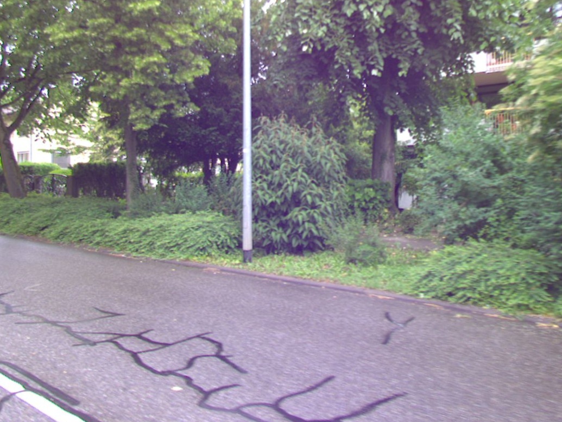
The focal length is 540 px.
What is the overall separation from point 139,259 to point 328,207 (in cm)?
401

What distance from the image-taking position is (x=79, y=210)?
14726 mm

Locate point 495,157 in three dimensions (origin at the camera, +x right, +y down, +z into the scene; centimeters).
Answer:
(341, -83, 853)

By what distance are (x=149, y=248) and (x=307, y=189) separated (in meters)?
3.48

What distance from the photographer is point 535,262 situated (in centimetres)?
674

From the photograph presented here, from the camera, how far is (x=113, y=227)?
1256 centimetres

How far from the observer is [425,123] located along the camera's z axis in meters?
14.8

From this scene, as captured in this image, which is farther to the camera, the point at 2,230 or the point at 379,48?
the point at 2,230

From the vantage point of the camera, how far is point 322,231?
10.4m

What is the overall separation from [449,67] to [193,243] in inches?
318

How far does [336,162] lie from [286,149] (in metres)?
1.10

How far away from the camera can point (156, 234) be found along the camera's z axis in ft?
37.4

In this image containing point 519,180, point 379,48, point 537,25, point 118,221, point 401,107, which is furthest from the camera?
point 118,221

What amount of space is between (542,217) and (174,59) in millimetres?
8358

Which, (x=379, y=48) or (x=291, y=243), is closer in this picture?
(x=291, y=243)

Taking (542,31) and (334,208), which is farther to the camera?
(334,208)

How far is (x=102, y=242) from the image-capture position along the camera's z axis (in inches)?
482

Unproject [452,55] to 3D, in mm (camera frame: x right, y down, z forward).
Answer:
(4405, -3875, 13592)

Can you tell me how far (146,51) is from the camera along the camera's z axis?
1118 cm

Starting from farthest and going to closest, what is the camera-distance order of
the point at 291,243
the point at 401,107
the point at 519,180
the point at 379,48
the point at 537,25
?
the point at 401,107 → the point at 379,48 → the point at 291,243 → the point at 519,180 → the point at 537,25

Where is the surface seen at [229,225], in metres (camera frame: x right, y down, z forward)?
(-1.05, 0.29, 11.13)

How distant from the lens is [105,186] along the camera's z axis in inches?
851

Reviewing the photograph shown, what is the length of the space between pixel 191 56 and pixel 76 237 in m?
4.97
